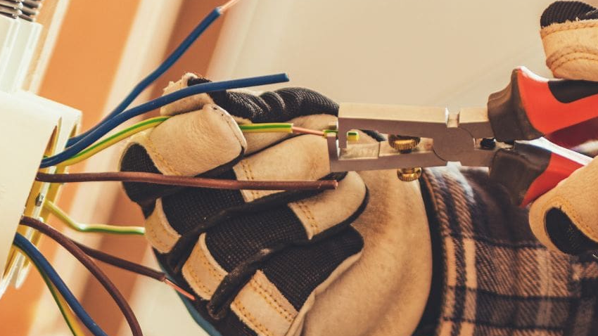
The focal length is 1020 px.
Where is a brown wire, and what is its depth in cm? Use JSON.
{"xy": [186, 181], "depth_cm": 39.8}
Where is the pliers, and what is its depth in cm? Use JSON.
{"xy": [489, 131], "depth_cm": 41.4}
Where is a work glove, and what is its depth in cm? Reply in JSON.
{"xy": [281, 237], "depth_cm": 42.6}
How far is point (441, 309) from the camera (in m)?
0.47
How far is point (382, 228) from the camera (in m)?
0.46
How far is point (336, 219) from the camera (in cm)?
43.8
